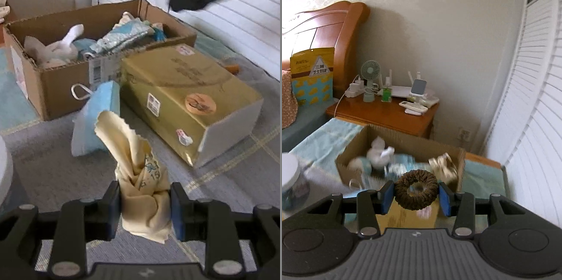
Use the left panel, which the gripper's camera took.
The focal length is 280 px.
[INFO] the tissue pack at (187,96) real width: 5.6 inches
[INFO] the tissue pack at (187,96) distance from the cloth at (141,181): 5.3 inches
